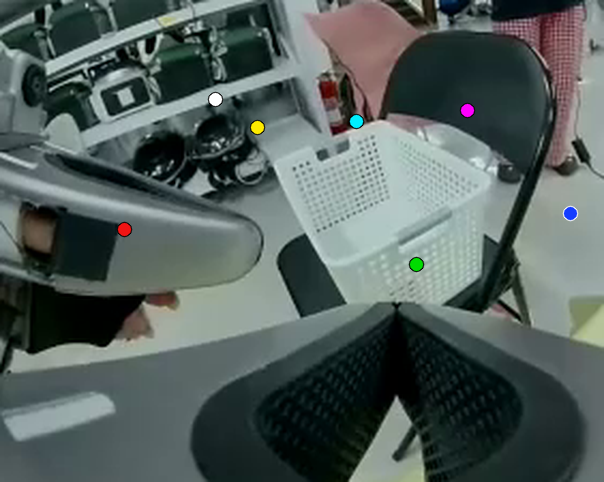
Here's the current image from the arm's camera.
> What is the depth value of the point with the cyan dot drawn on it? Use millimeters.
Approx. 2144 mm
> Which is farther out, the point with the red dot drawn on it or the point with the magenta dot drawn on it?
The point with the magenta dot drawn on it
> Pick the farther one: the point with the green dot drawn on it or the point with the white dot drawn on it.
The point with the white dot drawn on it
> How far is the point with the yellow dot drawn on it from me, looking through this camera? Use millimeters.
Approx. 2221 mm
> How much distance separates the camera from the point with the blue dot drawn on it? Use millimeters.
Approx. 967 mm
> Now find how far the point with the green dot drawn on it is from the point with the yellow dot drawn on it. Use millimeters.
Approx. 2029 mm
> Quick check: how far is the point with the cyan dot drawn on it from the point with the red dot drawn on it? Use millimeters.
Approx. 2243 mm
